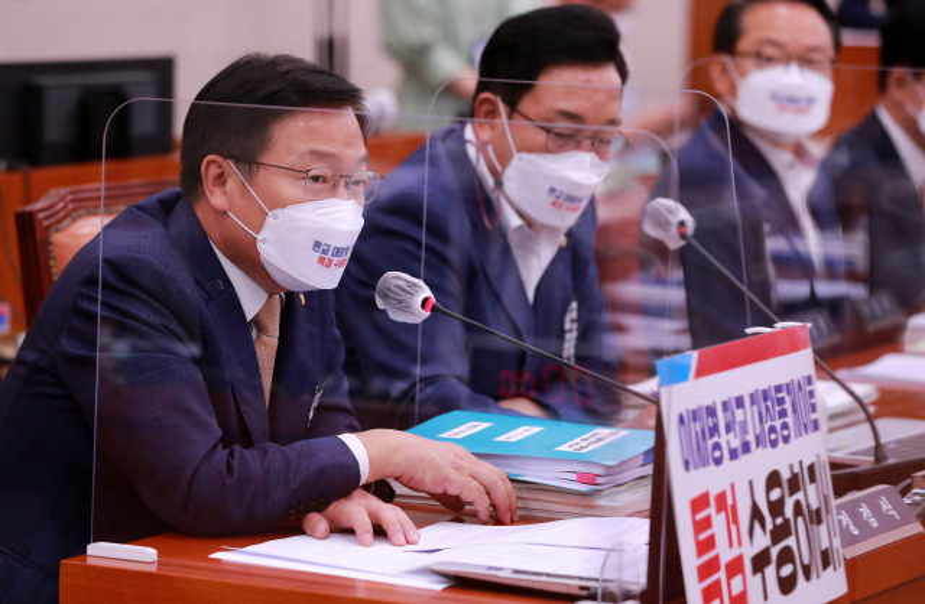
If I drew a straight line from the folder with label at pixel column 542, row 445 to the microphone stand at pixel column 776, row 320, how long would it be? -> I'd say 0.41 meters.
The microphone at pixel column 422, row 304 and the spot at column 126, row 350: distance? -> Close to 0.33 meters.
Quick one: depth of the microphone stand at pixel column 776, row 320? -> About 2.14 meters from the camera.
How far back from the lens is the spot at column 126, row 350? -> About 1.75 meters.
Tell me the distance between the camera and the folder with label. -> It's 1.89 meters away.
